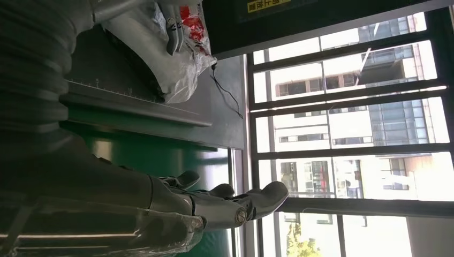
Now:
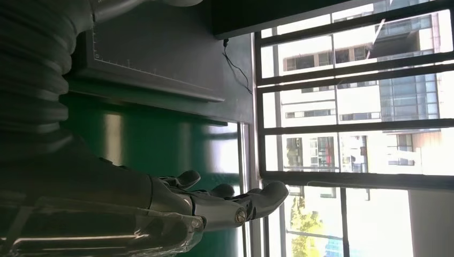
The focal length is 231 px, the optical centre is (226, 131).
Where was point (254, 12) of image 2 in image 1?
[242, 35]
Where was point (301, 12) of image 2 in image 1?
[290, 35]
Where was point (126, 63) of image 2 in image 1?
[99, 84]
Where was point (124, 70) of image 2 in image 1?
[97, 91]
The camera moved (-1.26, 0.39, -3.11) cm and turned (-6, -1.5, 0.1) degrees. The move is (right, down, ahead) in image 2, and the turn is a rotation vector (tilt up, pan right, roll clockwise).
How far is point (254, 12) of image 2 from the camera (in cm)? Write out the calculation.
In image 1: (242, 35)
Lens distortion: small
Corrected for the turn = (242, 35) rotated by (6, 1.5, -0.1) degrees = (249, 5)
Disparity in y = 5 - 12 = -7 px, too small to triangulate
Depth ≈ 50.2 cm
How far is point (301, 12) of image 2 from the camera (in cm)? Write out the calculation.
In image 1: (290, 35)
Lens distortion: small
Corrected for the turn = (290, 35) rotated by (6, 1.5, -0.1) degrees = (300, 4)
Disparity in y = 4 - 12 = -8 px, too small to triangulate
Depth ≈ 46.6 cm
